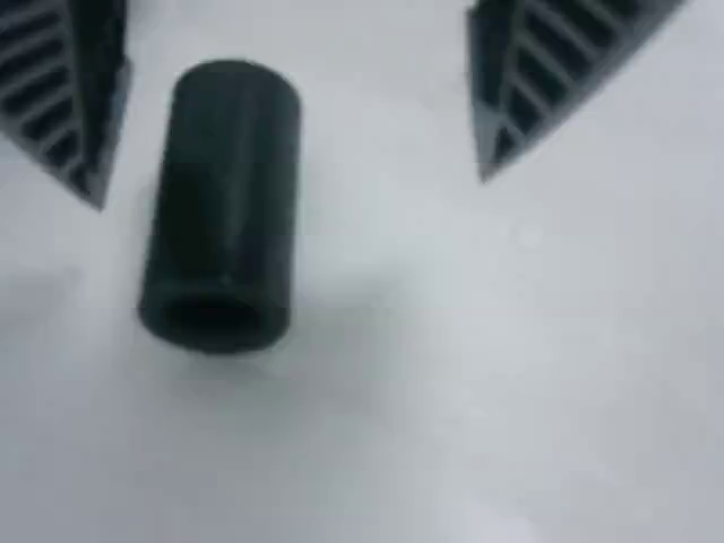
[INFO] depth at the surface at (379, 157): 5.5 in.
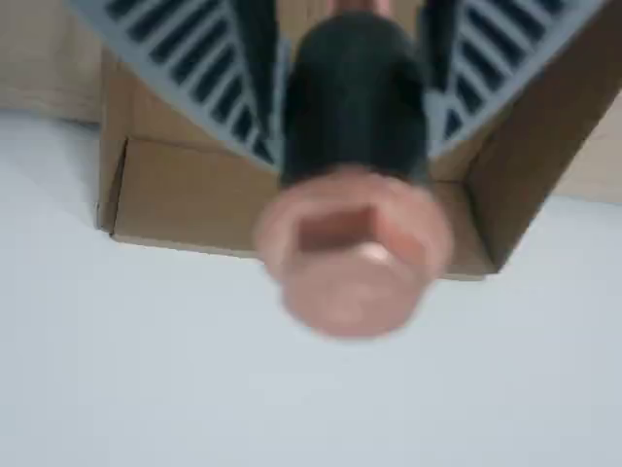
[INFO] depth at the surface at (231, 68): 3.0 in.
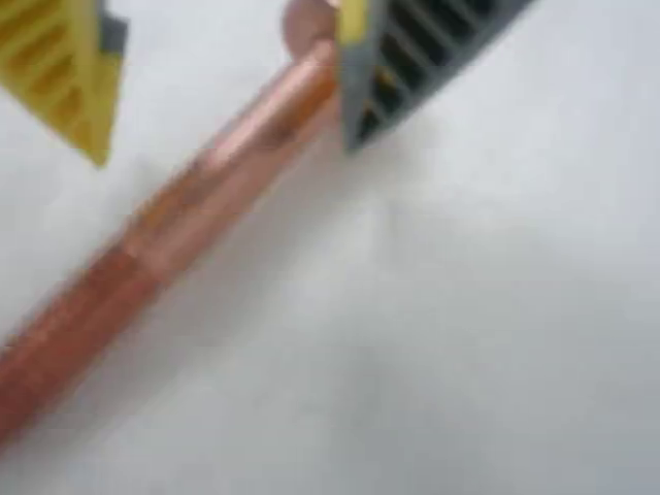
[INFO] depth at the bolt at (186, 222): 4.3 in.
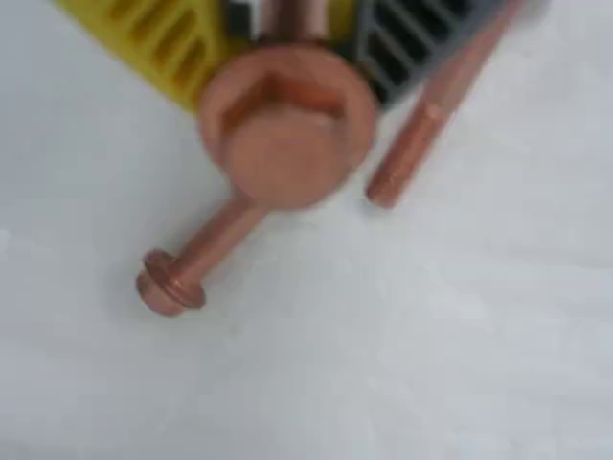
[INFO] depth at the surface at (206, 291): 9.2 in.
